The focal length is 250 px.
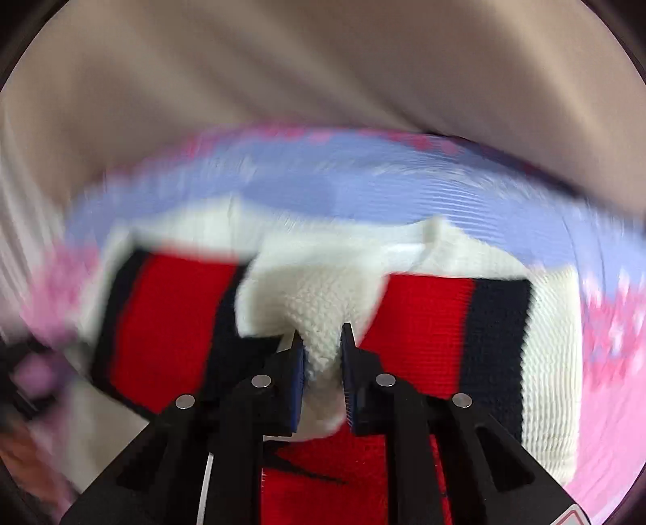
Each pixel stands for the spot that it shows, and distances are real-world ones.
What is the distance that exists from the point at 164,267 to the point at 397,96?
305 mm

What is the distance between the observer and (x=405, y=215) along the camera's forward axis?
0.671 feet

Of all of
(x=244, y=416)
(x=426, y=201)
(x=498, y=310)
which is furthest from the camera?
(x=426, y=201)

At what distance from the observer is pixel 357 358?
92 mm

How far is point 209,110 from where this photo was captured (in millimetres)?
291

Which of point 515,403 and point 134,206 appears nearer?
point 515,403

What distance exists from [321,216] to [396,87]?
168mm

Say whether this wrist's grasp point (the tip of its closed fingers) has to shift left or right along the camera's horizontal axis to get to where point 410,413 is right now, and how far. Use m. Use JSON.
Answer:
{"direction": "right", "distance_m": 0.024}

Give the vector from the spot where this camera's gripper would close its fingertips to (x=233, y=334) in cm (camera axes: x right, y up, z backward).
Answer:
(-6.6, -0.9, -3.8)

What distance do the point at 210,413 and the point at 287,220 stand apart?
177 mm

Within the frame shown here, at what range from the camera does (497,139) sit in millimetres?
207

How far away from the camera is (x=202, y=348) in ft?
0.539

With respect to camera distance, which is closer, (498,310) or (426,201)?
(498,310)

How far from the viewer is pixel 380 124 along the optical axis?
27.1 cm

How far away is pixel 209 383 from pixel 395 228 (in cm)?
18.8

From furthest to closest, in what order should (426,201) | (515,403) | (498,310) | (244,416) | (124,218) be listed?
(124,218)
(426,201)
(498,310)
(515,403)
(244,416)

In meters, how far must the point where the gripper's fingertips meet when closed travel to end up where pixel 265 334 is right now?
0.048

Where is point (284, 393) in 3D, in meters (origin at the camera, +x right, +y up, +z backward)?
(-0.013, -0.041, -0.075)

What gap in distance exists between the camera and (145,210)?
263 millimetres

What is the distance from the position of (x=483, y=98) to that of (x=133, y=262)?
407 millimetres

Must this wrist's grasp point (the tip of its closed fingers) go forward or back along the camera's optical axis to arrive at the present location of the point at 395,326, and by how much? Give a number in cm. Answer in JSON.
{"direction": "forward", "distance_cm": 3.1}

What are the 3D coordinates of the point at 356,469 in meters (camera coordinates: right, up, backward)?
(0.020, -0.119, -0.114)

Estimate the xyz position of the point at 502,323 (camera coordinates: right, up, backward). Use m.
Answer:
(0.135, -0.039, -0.149)

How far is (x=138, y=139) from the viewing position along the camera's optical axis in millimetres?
306

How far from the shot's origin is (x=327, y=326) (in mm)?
118

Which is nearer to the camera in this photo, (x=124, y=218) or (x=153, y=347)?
(x=153, y=347)

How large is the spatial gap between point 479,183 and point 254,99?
0.304m
